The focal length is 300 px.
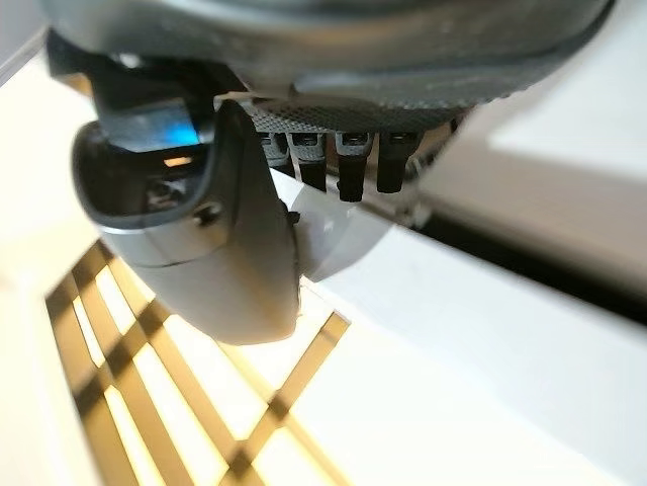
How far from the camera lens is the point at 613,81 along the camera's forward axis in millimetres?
131

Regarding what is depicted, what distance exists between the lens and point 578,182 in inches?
4.60

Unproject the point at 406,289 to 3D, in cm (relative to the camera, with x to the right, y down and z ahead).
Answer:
(2.8, 1.2, 9.9)

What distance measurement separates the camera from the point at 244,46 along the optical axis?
0.157ft

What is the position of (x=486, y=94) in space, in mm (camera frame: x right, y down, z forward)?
(34, -32, 63)

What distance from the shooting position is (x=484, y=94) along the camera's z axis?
0.208 ft

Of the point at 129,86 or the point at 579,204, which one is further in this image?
the point at 579,204

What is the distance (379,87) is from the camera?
6.2cm

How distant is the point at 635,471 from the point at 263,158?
12.4 cm

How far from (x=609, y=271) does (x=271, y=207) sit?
0.369 feet

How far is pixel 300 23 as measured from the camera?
43mm

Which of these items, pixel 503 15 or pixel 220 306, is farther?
pixel 220 306

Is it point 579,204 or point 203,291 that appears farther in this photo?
point 579,204

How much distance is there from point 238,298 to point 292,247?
0.02m

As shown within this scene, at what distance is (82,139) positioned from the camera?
62mm

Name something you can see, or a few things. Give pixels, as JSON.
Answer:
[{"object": "white plate", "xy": [338, 238]}]

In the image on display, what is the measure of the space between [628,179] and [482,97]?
8.4 centimetres

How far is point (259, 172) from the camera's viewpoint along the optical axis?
0.214 feet
